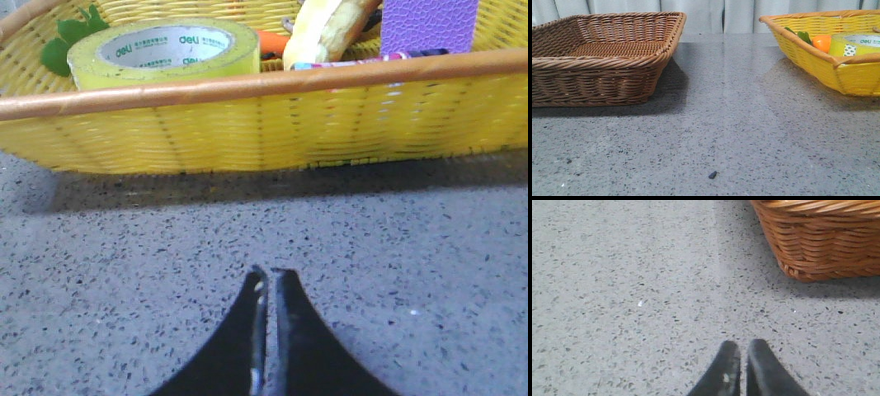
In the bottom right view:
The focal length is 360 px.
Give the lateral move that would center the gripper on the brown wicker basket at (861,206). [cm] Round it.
right 6 centimeters
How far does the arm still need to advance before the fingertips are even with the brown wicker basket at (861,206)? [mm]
74 millimeters
